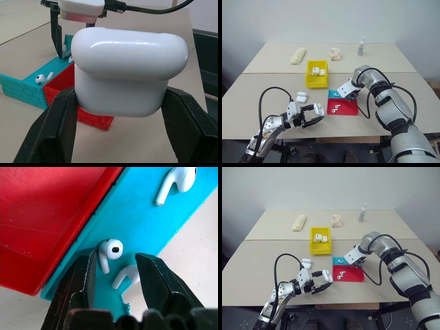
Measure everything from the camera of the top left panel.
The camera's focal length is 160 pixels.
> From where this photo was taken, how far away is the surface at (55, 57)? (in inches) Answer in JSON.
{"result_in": 10.9}
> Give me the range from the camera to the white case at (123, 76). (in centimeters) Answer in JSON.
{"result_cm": 7.2}
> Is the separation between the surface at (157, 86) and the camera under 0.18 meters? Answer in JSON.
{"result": true}
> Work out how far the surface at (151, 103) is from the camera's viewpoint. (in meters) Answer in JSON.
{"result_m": 0.087}
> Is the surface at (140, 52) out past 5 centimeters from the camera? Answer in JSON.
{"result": true}
